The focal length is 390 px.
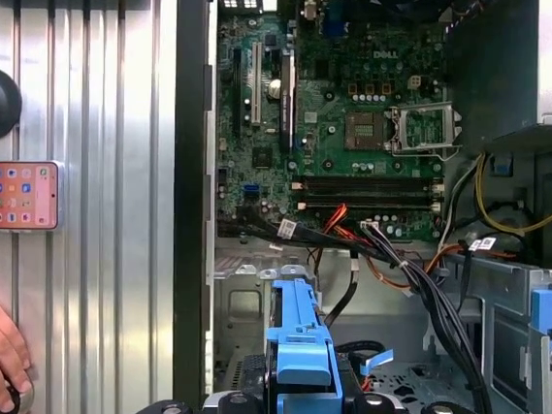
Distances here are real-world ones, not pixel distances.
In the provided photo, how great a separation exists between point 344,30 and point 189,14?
21.3cm

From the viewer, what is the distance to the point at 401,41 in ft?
1.381

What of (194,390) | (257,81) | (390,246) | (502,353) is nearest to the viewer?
(194,390)

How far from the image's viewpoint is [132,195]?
1.421ft

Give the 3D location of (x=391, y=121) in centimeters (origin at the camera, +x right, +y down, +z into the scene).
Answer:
(12.4, -9.2, 41.8)

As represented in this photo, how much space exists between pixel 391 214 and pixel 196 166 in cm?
23.8

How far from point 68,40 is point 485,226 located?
0.515m

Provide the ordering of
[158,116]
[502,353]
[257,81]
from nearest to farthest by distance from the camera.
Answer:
[502,353]
[257,81]
[158,116]

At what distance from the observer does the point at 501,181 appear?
42.8cm

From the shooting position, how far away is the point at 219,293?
0.426 m

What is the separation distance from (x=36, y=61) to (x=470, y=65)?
46.6cm

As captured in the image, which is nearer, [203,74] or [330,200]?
[203,74]

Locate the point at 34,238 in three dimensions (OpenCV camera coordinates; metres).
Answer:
(-0.275, 0.037, 0.432)

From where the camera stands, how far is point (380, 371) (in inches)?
16.66

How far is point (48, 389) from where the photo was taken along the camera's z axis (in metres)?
0.429

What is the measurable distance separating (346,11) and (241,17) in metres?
0.116

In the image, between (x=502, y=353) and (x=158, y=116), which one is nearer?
(x=502, y=353)

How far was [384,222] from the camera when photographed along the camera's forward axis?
1.356 feet

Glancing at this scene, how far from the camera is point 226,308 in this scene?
0.426 m

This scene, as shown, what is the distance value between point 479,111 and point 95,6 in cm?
42.6

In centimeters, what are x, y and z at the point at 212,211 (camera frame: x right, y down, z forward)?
(-4.3, 0.3, 26.4)

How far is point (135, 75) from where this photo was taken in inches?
17.16

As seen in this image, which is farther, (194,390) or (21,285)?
(21,285)
